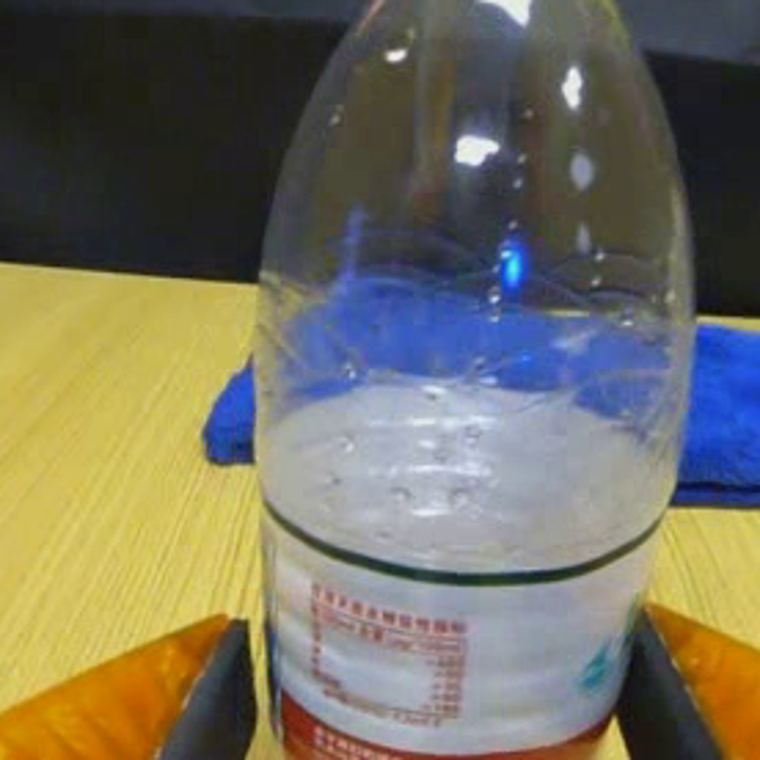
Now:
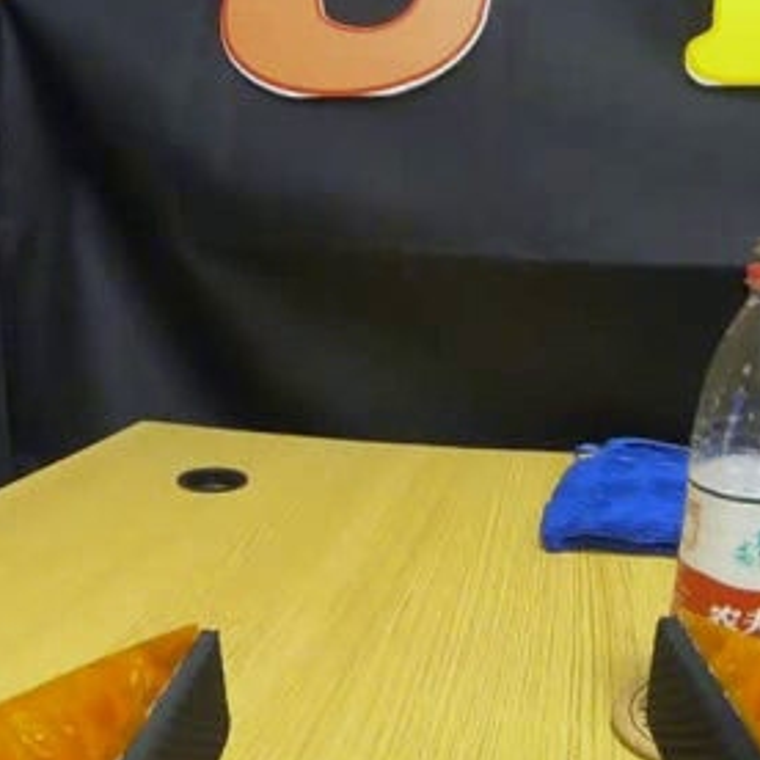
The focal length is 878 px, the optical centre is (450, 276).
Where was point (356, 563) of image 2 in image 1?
out of view
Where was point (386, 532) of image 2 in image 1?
out of view
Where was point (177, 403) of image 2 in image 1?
out of view
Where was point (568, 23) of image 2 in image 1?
out of view
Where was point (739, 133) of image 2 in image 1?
out of view
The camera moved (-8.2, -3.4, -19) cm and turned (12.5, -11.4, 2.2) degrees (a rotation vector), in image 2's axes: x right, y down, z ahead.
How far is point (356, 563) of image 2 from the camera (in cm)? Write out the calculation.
Same point in image 1: out of view, so can't triangulate
Depth by eye ≈ 45.7 cm
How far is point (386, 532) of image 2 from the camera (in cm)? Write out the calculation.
Same point in image 1: out of view, so can't triangulate
Depth by eye ≈ 50.7 cm
